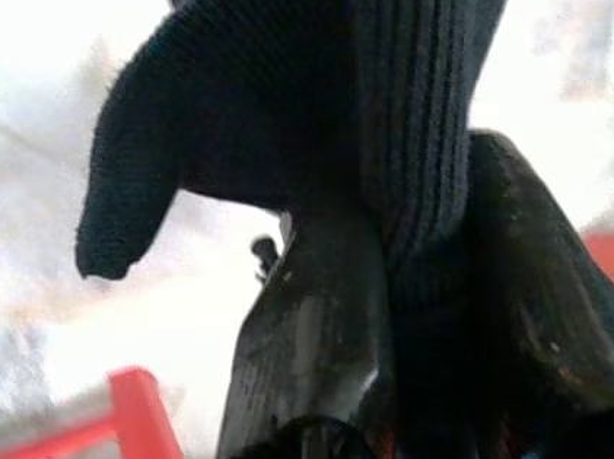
Euclidean distance the surface at (207, 115) to the surface at (409, 88): 1.3 inches
Euclidean distance the surface at (461, 163) to the surface at (566, 246): 0.6 inches
Euclidean distance the surface at (25, 178) to the surface at (403, 163): 29.5 inches
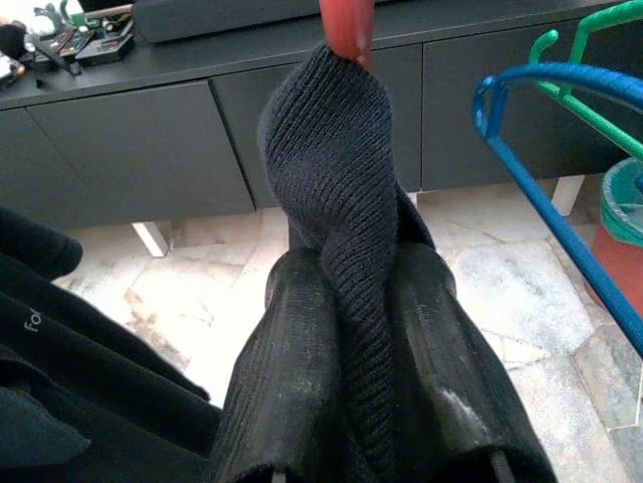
Euclidean distance the surface at (217, 341) to the surface at (329, 341): 37.3 inches
Euclidean distance the surface at (571, 337) to the surface at (380, 188): 35.5 inches
Euclidean distance the surface at (306, 297) to the surface at (569, 449): 31.8 inches
